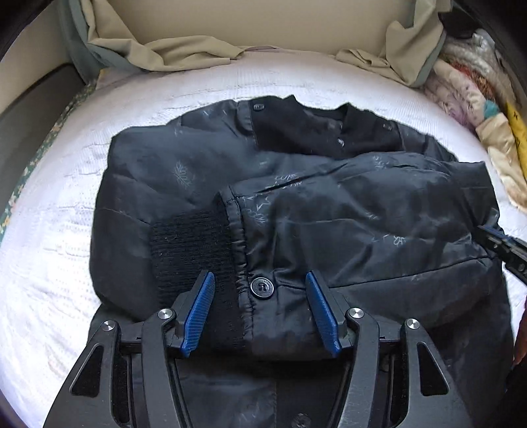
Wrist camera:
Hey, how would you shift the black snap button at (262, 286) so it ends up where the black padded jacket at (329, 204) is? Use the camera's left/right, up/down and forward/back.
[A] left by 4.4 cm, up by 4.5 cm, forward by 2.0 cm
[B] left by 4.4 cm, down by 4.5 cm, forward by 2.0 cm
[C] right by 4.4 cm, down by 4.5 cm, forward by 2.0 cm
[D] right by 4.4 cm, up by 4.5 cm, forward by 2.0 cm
[D]
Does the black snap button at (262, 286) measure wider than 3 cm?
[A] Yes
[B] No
[B]
